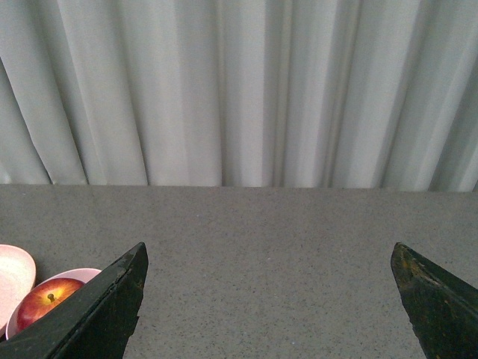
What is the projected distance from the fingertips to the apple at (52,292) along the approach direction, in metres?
0.164m.

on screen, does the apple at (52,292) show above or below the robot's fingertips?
Below.

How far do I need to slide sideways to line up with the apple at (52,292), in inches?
Left: 9.1in.

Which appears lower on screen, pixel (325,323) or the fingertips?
Pixel (325,323).

